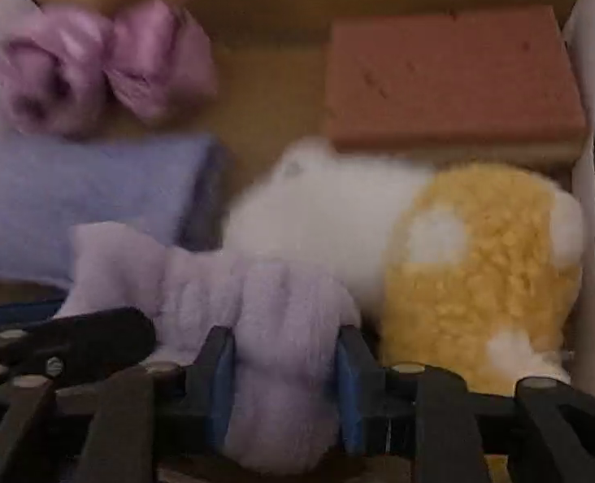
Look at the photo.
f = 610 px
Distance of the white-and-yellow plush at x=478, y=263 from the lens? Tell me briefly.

I'd say 15.5 centimeters.

